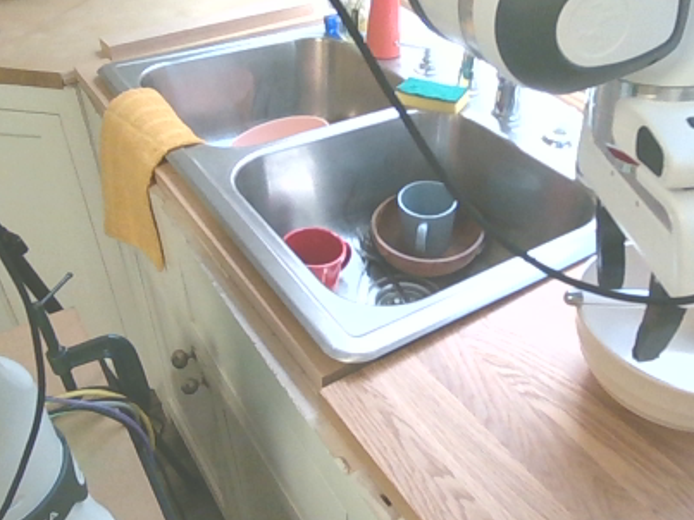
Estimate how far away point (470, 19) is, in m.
0.38
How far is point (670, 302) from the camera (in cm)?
46.3
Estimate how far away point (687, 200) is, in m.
0.39
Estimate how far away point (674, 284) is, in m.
0.42
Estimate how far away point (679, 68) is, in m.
0.39
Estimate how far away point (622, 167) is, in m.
0.48
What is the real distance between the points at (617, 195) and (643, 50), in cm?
15.9
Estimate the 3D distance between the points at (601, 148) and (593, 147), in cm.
1.8
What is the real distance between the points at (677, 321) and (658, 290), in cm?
3.6
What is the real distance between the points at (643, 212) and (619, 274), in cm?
13.3
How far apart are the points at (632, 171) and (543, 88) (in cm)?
13.7
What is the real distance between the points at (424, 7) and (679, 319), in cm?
28.0
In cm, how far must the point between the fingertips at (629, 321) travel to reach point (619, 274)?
4.4
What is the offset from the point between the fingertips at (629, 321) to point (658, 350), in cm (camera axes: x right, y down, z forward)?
0.3, 1.6, -4.9
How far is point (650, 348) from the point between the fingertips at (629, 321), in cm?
5.3
